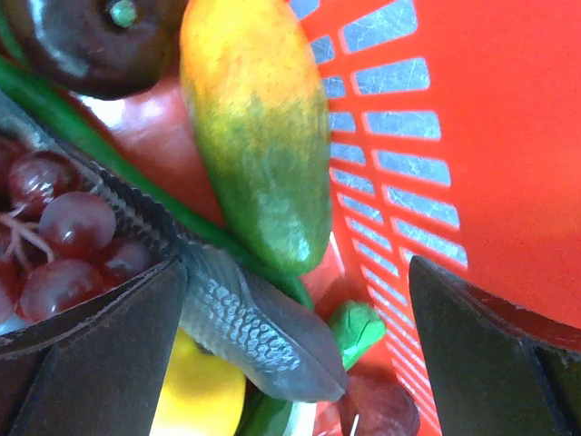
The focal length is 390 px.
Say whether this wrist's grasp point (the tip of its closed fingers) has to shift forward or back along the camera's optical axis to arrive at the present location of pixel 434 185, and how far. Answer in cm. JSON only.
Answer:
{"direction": "back", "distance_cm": 2.9}

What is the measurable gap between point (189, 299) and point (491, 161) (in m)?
0.101

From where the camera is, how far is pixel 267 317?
0.127m

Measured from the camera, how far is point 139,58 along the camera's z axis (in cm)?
13.8

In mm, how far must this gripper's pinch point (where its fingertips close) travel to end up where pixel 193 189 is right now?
66

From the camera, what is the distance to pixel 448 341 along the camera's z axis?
4.25 inches

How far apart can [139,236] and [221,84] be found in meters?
0.056

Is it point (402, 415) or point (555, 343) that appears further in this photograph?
point (402, 415)

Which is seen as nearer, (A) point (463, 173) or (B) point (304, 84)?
(A) point (463, 173)

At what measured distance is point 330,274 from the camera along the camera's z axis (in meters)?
0.228

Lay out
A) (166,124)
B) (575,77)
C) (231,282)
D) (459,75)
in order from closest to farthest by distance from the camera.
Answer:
(575,77)
(459,75)
(231,282)
(166,124)

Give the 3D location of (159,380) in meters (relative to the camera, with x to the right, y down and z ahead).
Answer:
(-0.041, 0.051, 0.124)

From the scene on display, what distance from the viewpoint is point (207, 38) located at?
0.426 ft

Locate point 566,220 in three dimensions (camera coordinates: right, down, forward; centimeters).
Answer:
(5.9, 0.1, 8.2)

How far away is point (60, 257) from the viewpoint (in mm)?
112

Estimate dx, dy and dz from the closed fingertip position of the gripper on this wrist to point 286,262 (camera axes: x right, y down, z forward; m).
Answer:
(-0.003, -0.001, 0.012)

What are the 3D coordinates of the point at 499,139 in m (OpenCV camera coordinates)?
(0.048, -0.018, 0.089)

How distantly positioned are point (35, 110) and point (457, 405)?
16.4cm

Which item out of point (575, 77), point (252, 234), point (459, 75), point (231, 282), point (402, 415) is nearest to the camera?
point (575, 77)

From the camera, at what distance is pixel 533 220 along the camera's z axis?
0.297 feet

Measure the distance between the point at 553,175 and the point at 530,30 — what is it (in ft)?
0.097

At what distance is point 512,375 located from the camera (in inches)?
2.99

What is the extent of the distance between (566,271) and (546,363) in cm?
3.2

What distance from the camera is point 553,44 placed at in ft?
0.224

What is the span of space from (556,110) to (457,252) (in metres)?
0.061

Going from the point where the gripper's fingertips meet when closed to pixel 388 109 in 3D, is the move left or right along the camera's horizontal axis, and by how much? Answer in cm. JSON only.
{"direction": "right", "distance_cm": 3.0}

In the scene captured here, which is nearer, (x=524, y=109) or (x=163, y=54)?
(x=524, y=109)
